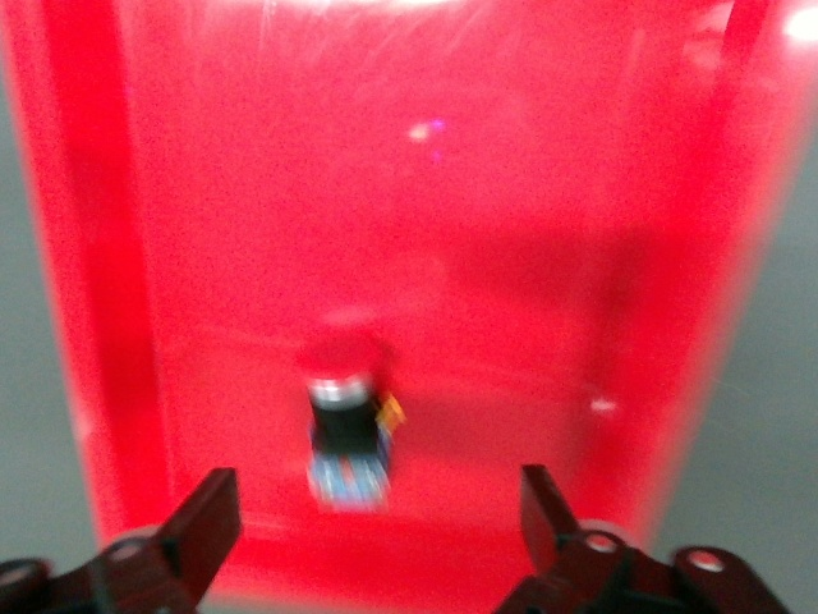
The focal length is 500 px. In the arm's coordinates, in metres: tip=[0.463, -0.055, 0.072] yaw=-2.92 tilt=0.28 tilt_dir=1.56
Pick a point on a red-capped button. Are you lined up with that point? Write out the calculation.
Red-capped button: pixel (348, 429)
Spot straight below the gripper: (401, 388)
Error right in the image ≈ -0.021 m
Error up in the image ≈ -0.009 m
Image right, in the arm's axes = (cos(yaw), sin(yaw)) = (cos(-2.92), sin(-2.92)) = (-0.976, -0.220)
Image up, in the arm's axes = (-sin(yaw), cos(yaw)) = (0.220, -0.976)
Move = error right × image right + error up × image up = -0.021 × (-0.976, -0.220) + (-0.009) × (0.220, -0.976) = (0.019, 0.013) m
New position = tip + move = (0.463, -0.055) + (0.019, 0.013) = (0.482, -0.042) m
Length of the move = √(0.019² + 0.013²) = 0.023 m
Lined up (within 0.02 m)? 0.023 ≥ 0.02, so no
